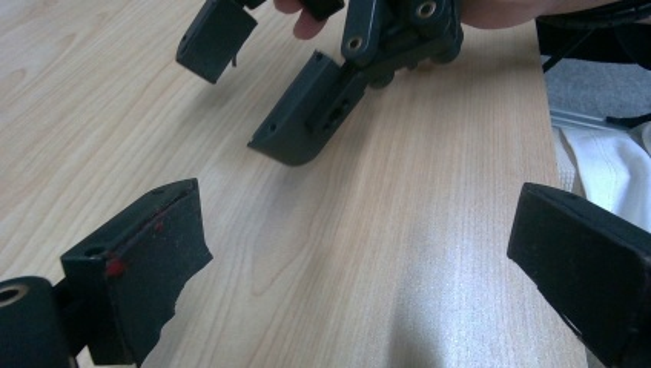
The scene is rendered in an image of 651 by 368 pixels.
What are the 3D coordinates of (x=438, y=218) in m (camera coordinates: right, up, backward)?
(0.054, -0.016, -0.159)

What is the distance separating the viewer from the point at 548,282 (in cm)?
8.0

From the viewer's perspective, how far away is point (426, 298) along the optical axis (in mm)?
136

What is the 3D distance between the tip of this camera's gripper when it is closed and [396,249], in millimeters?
47

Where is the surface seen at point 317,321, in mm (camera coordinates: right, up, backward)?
(-3, -54, -131)

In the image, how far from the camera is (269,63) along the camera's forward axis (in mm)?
236

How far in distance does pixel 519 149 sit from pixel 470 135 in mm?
27

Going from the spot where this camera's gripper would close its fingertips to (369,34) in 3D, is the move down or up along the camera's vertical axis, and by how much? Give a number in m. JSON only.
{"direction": "up", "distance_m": 0.053}

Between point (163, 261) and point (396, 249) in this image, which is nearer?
point (163, 261)

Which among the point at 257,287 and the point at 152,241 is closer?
the point at 152,241

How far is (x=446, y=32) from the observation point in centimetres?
9.6

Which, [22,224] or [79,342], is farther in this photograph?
[22,224]

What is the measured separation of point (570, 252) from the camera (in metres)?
0.073

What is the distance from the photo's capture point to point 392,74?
11.3 cm

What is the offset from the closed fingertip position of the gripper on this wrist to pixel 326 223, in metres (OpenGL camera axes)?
(-0.009, -0.011, -0.044)

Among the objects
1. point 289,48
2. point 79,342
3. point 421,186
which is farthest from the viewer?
point 289,48

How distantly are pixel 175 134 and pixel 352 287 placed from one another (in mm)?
134

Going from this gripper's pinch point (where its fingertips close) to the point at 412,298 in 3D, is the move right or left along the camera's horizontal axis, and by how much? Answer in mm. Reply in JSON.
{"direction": "right", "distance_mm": 26}

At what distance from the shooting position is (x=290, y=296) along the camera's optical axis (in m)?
0.136

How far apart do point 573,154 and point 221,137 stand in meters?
0.221

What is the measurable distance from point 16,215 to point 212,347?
0.402 feet

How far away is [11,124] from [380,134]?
0.724ft

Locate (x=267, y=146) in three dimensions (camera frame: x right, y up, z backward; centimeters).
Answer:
(-1.9, 1.3, -11.2)

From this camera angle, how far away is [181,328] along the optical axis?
129mm

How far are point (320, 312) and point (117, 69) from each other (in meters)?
0.220

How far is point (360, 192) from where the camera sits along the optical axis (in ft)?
0.553

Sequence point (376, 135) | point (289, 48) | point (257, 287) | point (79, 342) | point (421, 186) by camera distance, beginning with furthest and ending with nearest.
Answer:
1. point (289, 48)
2. point (376, 135)
3. point (421, 186)
4. point (257, 287)
5. point (79, 342)
